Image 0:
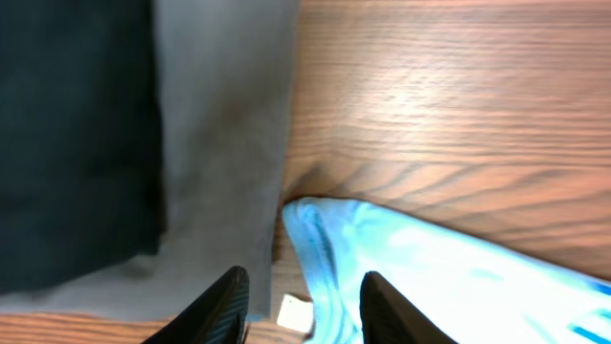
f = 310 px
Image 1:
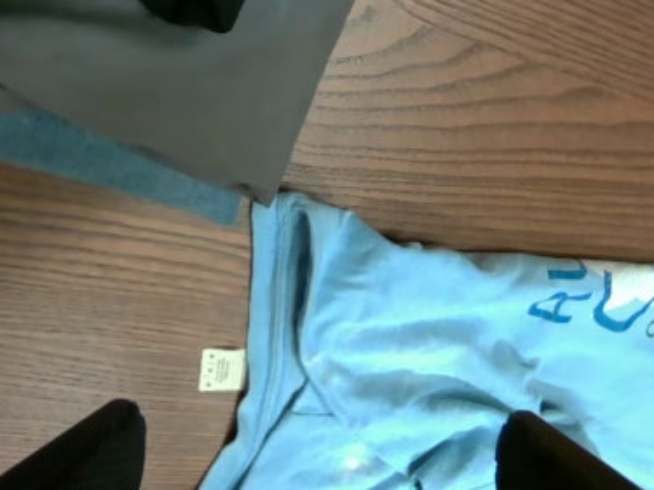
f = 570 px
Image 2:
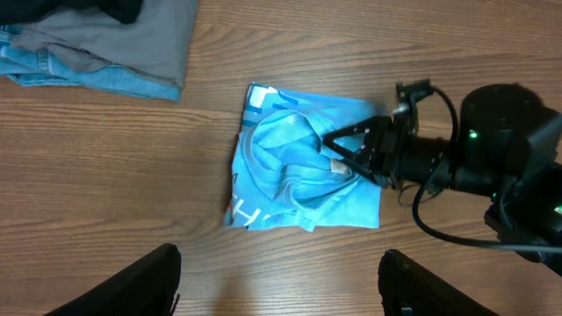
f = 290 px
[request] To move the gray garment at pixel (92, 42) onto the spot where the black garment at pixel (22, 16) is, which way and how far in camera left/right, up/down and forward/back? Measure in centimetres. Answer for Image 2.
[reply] 4.2 cm to the left / 0.9 cm up / 4.1 cm back
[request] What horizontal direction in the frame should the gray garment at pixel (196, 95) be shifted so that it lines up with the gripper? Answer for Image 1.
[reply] right
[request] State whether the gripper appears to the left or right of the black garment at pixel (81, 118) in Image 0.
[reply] right
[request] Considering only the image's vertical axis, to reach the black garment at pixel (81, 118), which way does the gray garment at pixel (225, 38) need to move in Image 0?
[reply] down
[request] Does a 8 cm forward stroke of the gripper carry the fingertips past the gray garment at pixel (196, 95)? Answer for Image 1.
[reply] no
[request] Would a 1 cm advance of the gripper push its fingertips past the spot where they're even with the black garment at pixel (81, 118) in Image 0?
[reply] no
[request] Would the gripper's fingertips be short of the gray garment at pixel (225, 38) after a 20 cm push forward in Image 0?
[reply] no
